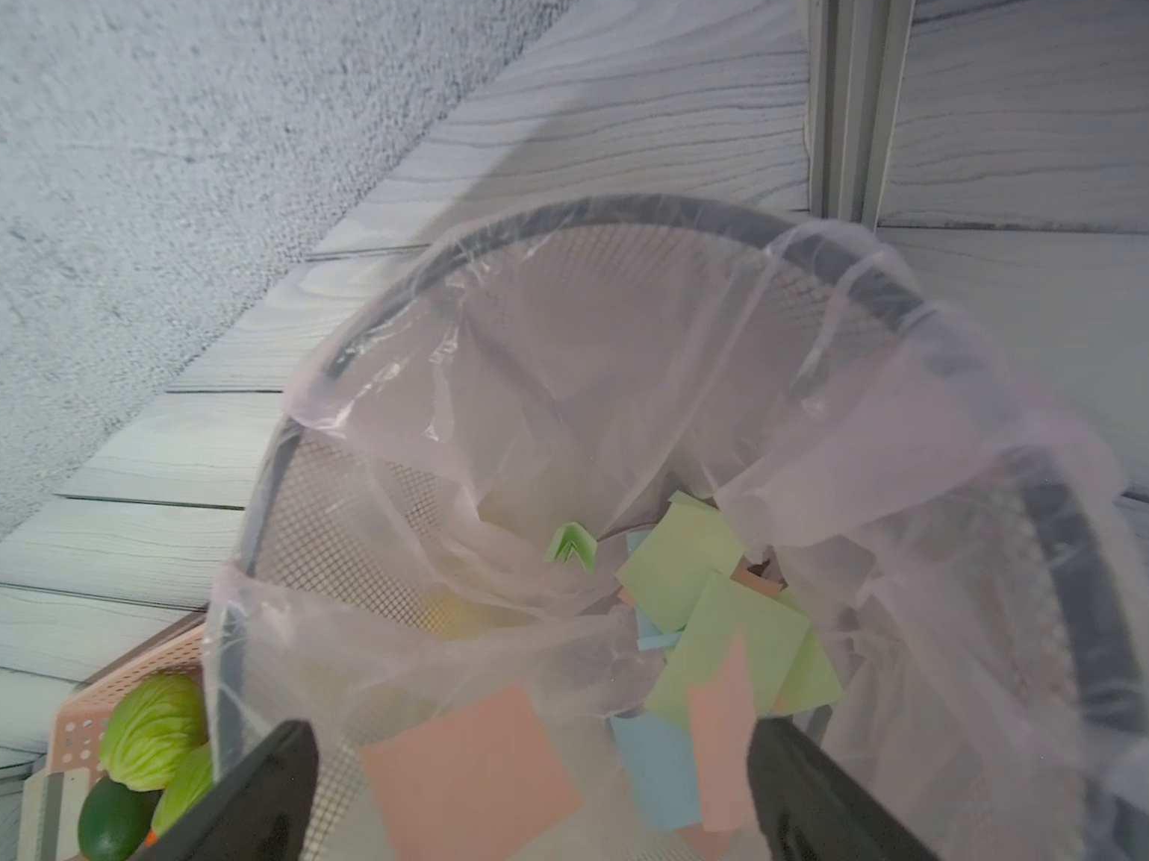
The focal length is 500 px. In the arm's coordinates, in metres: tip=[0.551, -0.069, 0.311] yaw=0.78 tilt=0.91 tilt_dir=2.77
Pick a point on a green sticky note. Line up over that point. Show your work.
Green sticky note: pixel (690, 548)
Where the gripper would land: (715, 656)
Gap right in the image ≈ -0.008 m
Gap up in the image ≈ 0.053 m
Image right, in the arm's axes = (cos(yaw), sin(yaw)) = (cos(0.78), sin(0.78)) = (0.711, 0.703)
Image up, in the arm's axes = (-sin(yaw), cos(yaw)) = (-0.703, 0.711)
Move = gap right × image right + gap up × image up = -0.008 × (0.711, 0.703) + 0.053 × (-0.703, 0.711) = (-0.043, 0.032) m
New position = tip + move = (0.551, -0.069) + (-0.043, 0.032) = (0.508, -0.037) m
Distance to move = √((-0.043)² + 0.032²) = 0.054 m
Lined up before the move (within 0.02 m)? 0.054 ≥ 0.02, so no
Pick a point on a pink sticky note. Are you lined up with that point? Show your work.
Pink sticky note: pixel (471, 784)
Where the gripper would land: (715, 656)
Gap right in the image ≈ -0.079 m
Gap up in the image ≈ -0.041 m
Image right, in the arm's axes = (cos(yaw), sin(yaw)) = (cos(0.78), sin(0.78)) = (0.711, 0.703)
Image up, in the arm's axes = (-sin(yaw), cos(yaw)) = (-0.703, 0.711)
Move = gap right × image right + gap up × image up = -0.079 × (0.711, 0.703) + (-0.041) × (-0.703, 0.711) = (-0.027, -0.085) m
New position = tip + move = (0.551, -0.069) + (-0.027, -0.085) = (0.524, -0.154) m
Distance to move = √((-0.027)² + (-0.085)²) = 0.089 m
Lined up (within 0.02 m)? 0.089 ≥ 0.02, so no
